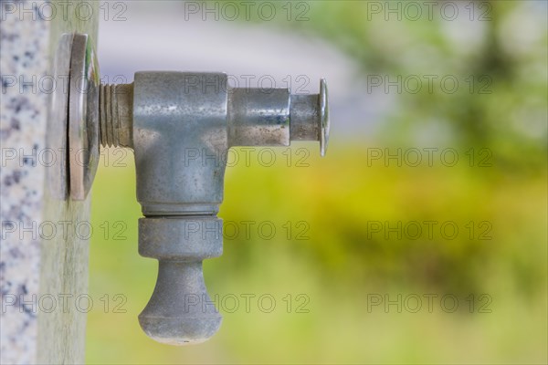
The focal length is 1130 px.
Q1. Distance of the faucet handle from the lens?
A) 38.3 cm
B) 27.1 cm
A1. A

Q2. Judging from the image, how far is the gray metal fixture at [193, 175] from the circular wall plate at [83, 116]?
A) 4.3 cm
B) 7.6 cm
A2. A

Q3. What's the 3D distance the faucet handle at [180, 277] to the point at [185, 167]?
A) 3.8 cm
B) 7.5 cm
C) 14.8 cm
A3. A

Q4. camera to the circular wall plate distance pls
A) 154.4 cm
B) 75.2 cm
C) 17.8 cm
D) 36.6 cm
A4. D

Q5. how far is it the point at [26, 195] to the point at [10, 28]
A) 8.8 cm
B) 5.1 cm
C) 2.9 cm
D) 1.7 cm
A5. B

